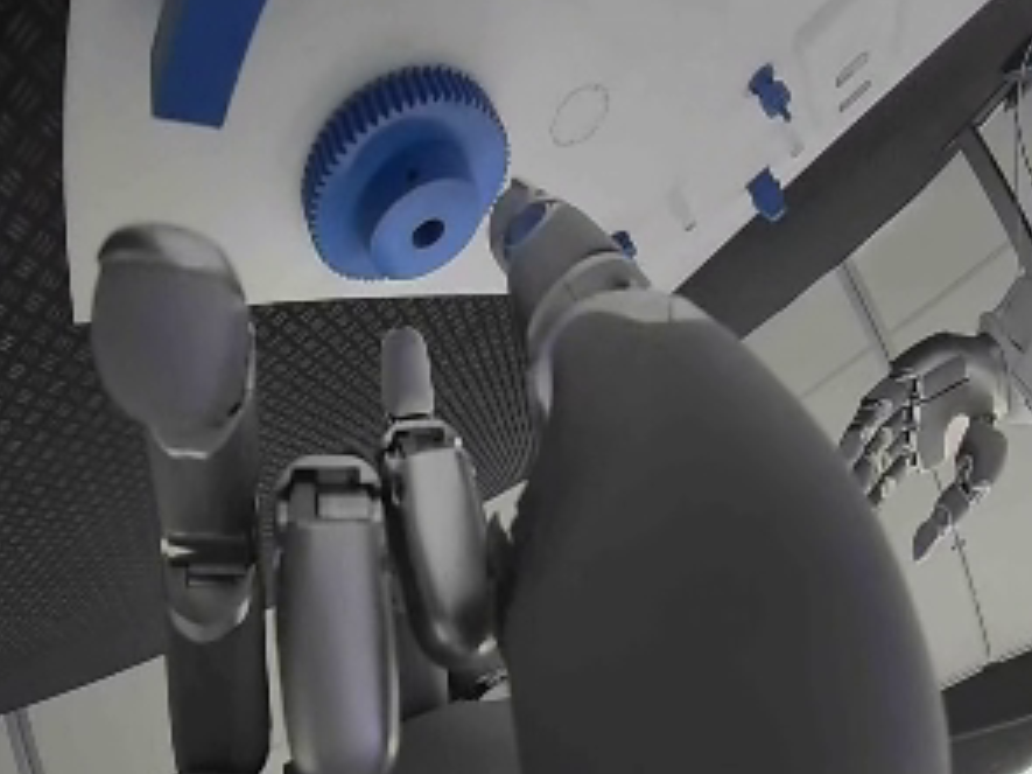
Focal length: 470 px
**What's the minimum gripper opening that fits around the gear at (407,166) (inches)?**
2.3 in

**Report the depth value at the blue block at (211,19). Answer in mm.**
49 mm

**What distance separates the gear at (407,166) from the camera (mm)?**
111 mm

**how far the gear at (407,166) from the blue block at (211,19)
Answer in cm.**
6.4 cm

